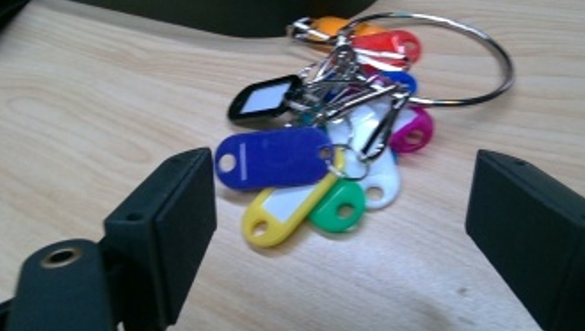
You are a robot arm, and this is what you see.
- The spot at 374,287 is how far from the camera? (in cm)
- 12.4 centimeters
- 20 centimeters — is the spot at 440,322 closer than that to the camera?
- Yes
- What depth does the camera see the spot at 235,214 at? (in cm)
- 14.8 centimeters
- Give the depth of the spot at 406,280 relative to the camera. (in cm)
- 12.4 centimeters
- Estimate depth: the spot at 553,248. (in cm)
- 6.7 centimeters
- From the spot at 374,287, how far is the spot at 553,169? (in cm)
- 8.6 centimeters
